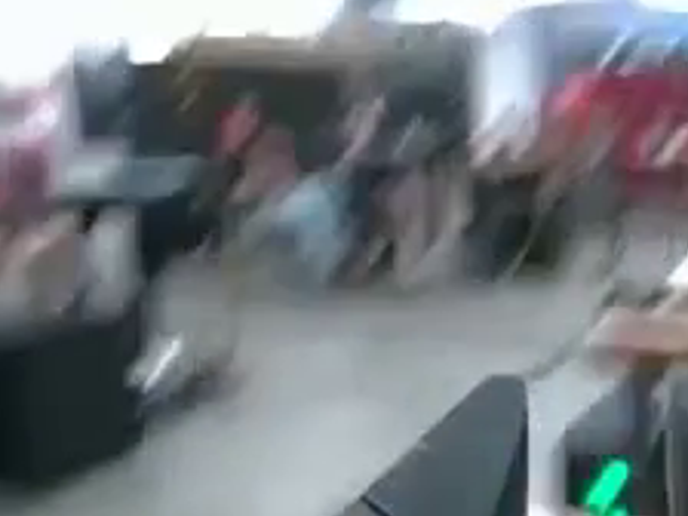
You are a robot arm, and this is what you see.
between the spot at column 133, row 477 and the spot at column 118, row 35 which is further from camera
1) the spot at column 118, row 35
2) the spot at column 133, row 477
=> 1) the spot at column 118, row 35
Find the distance between the spot at column 591, row 437 and the camera.
1) 242 cm
2) 173 cm
3) 123 cm
=> 1) 242 cm
Distance of the spot at column 201, row 406 from the lens?
1) 1910 cm
2) 930 cm
3) 453 cm
=> 3) 453 cm
distance camera the spot at column 314, row 299
1) 814 cm
2) 561 cm
3) 1182 cm
4) 386 cm
=> 2) 561 cm
Give the depth of the spot at column 382, row 47 relative to the camera.
1) 1067 cm
2) 528 cm
3) 2160 cm
=> 2) 528 cm
Need depth of the spot at column 462, row 133 from the camera.
1) 527 cm
2) 976 cm
3) 285 cm
=> 1) 527 cm
